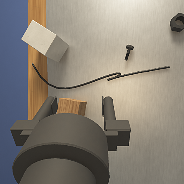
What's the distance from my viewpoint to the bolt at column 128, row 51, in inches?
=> Approximately 10.3in.
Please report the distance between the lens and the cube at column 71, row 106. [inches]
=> Its depth is about 10.1in.
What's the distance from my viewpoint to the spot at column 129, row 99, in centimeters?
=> It's 26.8cm away.
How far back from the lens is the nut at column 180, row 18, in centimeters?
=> It's roughly 24.3cm from the lens.
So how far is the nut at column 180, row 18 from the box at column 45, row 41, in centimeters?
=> About 24.6cm, straight-line.
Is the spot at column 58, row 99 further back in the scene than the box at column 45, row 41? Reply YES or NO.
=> YES
